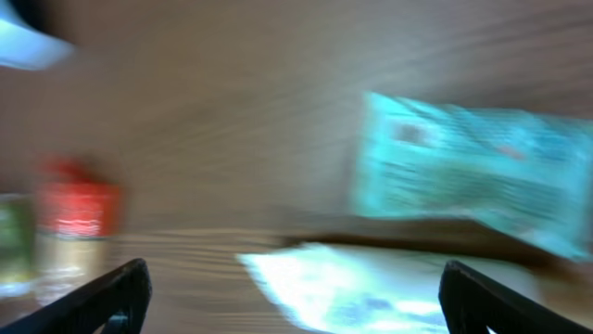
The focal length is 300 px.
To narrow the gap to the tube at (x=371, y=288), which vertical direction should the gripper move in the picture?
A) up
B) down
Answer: B) down
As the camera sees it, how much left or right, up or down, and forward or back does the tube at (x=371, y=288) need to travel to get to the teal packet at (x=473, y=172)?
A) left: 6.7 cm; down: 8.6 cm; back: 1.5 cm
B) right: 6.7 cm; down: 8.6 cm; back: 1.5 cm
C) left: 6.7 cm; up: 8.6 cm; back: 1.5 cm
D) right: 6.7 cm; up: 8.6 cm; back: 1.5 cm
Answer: D) right: 6.7 cm; up: 8.6 cm; back: 1.5 cm
